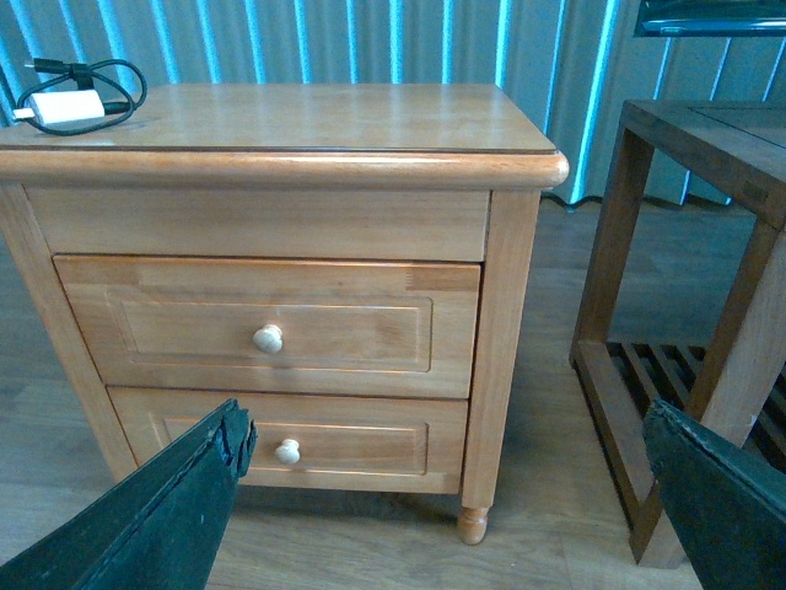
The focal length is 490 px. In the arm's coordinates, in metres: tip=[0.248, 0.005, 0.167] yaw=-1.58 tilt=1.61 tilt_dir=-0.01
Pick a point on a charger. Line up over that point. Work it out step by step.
Charger: at (73, 107)
Going straight down, the gripper lands: below the picture
Gap right in the picture ≈ -0.268 m
Gap up in the picture ≈ 0.337 m
Picture right, in the arm's axes = (cos(yaw), sin(yaw)) = (cos(-1.58), sin(-1.58)) = (-0.009, -1.000)
Picture up, in the arm's axes = (-sin(yaw), cos(yaw)) = (1.000, -0.009)
Move = gap right × picture right + gap up × picture up = -0.268 × (-0.009, -1.000) + 0.337 × (1.000, -0.009) = (0.339, 0.265) m
Target = tip + move = (0.248, 0.005) + (0.339, 0.265) = (0.587, 0.270) m
Distance to move = √(0.339² + 0.265²) = 0.430 m
Lined up to begin with (within 0.02 m)? 0.430 ≥ 0.02, so no
